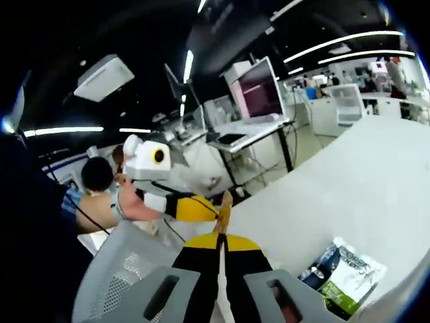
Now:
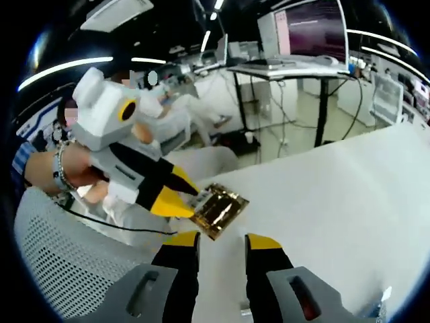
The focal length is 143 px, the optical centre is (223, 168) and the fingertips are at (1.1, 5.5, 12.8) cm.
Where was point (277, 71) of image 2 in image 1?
[236, 146]
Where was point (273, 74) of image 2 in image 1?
[234, 149]
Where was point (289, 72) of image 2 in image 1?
[244, 143]
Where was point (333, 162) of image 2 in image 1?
[291, 186]
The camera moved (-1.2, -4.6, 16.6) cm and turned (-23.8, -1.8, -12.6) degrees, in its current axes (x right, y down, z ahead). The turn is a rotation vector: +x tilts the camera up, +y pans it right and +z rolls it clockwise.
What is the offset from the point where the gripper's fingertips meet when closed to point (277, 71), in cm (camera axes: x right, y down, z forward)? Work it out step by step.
In image 1: (236, 146)
Lens distortion: too large to triangulate
Depth: about 19.3 cm
Right of the camera: about 9.4 cm
Down from the camera: about -16.8 cm
Offset = (right, down, depth) - fingertips = (9.4, -16.8, 19.3) - (1.1, 5.5, 12.8) = (8.3, -22.3, 6.5) cm
Is that point where the fingertips would close? no
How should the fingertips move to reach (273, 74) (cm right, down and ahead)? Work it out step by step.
In image 1: (234, 149)
Lens distortion: too large to triangulate
Depth: about 19.6 cm
Right of the camera: about 8.5 cm
Down from the camera: about -16.2 cm
Offset = (right, down, depth) - fingertips = (8.5, -16.2, 19.6) - (1.1, 5.5, 12.8) = (7.4, -21.7, 6.8) cm
Is that point where the fingertips would close? no
